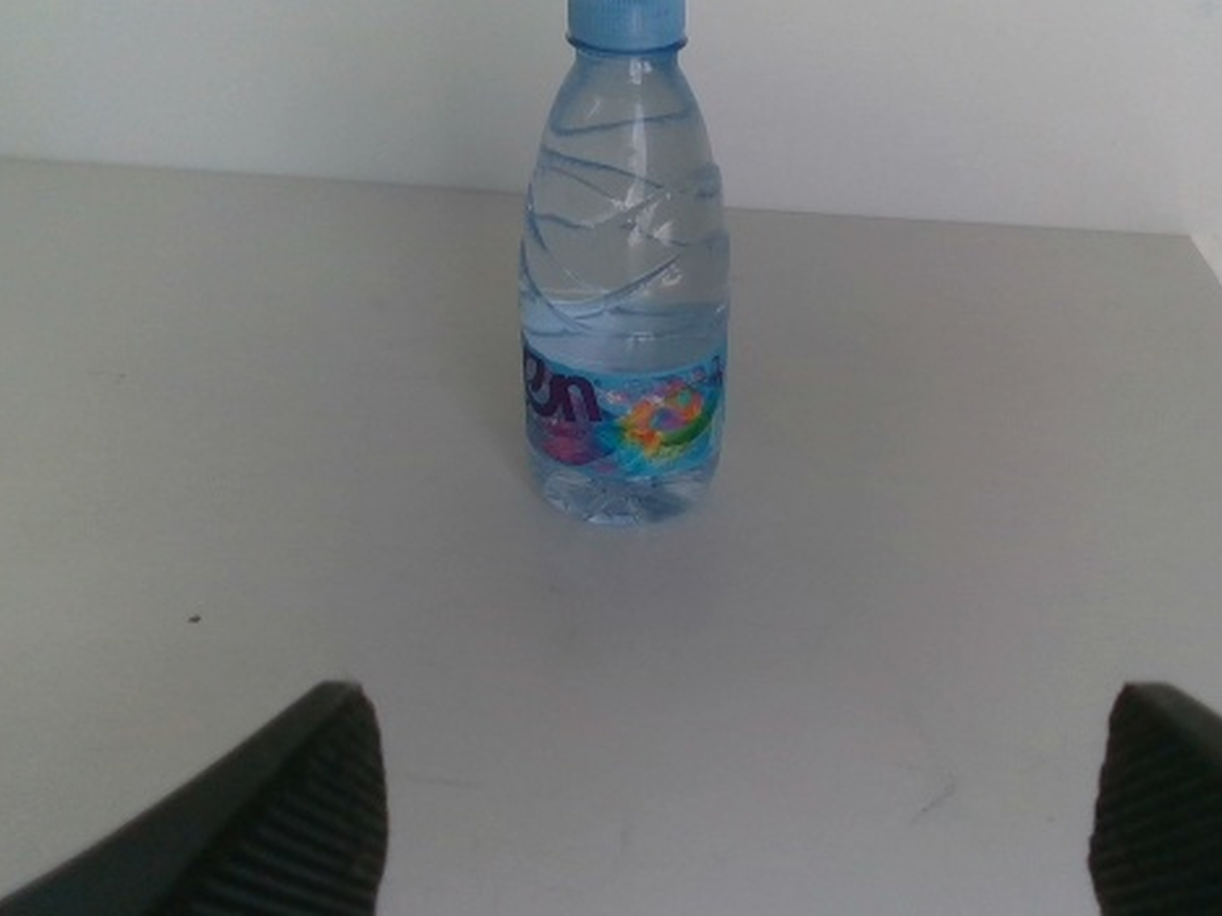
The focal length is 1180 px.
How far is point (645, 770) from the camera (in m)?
0.300
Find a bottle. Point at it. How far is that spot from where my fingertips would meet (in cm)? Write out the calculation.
Where the fingertips would meet: pixel (741, 770), depth ~ 11.9 cm
Bottle: pixel (624, 234), depth ~ 33.5 cm
Forward = object depth - fingertip depth = 33.5 - 11.9 = 21.6 cm
Right of the fingertips ~ -2.0 cm
Down from the fingertips ~ -9.4 cm
Distance = sqrt(forward**2 + right**2 + down**2) = sqrt(21.6**2 + (-2.0)**2 + (-9.4)**2) = 23.6 cm
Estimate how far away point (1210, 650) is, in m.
0.348
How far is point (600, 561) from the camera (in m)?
0.374
